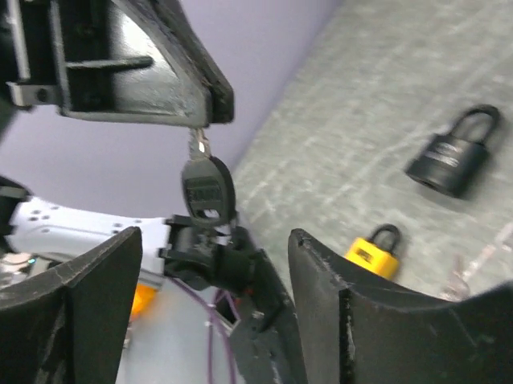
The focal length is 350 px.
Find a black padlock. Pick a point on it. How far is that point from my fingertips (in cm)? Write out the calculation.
Where the fingertips would meet: at (216, 235), depth ≈ 14.9 cm
Black padlock: at (445, 166), depth ≈ 31.0 cm
Ahead = object depth − fingertip depth = 31.0 − 14.9 = 16.1 cm
Right of the fingertips ≈ 19.9 cm
Down from the fingertips ≈ -4.1 cm
Straight-line distance = √(ahead² + right² + down²) = √(16.1² + 19.9² + (-4.1)²) = 25.9 cm
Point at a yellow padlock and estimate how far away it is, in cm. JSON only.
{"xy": [371, 256], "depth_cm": 33.9}
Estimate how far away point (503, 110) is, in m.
0.313
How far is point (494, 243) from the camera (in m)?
0.276
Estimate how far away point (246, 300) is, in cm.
51.1
